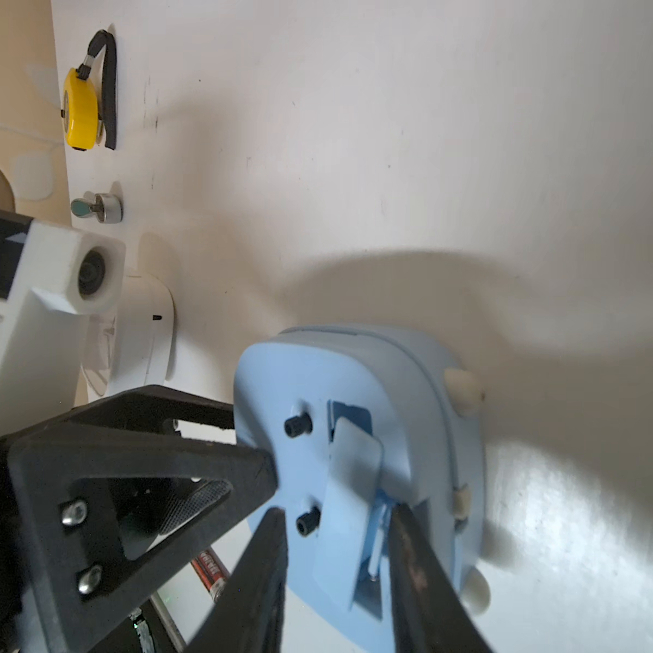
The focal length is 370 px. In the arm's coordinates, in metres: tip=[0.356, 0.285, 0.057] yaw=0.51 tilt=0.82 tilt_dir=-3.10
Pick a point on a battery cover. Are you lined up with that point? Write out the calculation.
Battery cover: pixel (351, 480)
Where the gripper would land if lowered vertically: (354, 513)
Error right in the picture: about -0.001 m
Error up in the picture: about 0.009 m
Picture right, in the arm's axes = (cos(yaw), sin(yaw)) = (cos(0.51), sin(0.51)) = (0.873, 0.488)
Picture up, in the arm's axes = (-sin(yaw), cos(yaw)) = (-0.488, 0.873)
Move = error right * picture right + error up * picture up = -0.001 * (0.873, 0.488) + 0.009 * (-0.488, 0.873) = (-0.005, 0.007) m
Goal = tip + move = (0.356, 0.285) + (-0.005, 0.007) = (0.351, 0.292) m
Length of the move = sqrt((-0.005)^2 + 0.007^2) = 0.009 m
Lined up (within 0.02 m)? 0.009 < 0.02, so yes
